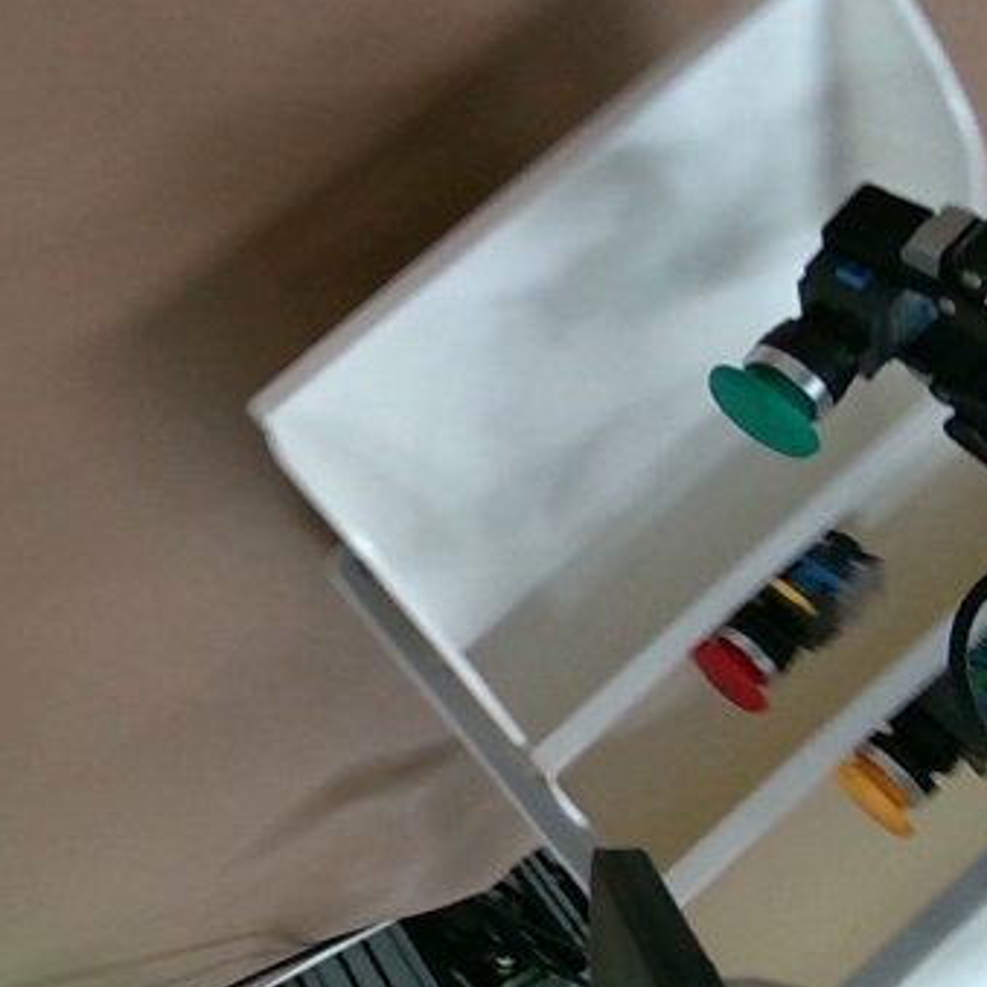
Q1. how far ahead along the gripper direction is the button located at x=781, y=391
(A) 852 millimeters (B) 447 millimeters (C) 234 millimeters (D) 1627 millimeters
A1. C

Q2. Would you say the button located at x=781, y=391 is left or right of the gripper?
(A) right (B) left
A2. A

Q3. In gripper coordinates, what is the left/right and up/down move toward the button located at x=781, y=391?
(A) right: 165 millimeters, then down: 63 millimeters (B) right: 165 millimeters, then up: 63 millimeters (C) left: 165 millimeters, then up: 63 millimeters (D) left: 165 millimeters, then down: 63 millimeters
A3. B

